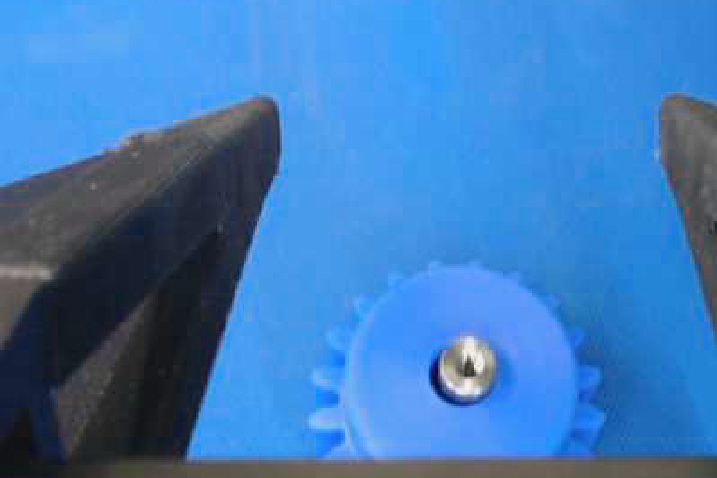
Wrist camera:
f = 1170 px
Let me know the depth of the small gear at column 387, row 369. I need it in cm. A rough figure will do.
Looks like 24 cm.
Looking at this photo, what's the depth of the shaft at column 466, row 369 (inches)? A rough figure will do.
Looks like 9 in.
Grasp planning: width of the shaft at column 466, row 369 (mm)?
The shaft at column 466, row 369: about 12 mm.
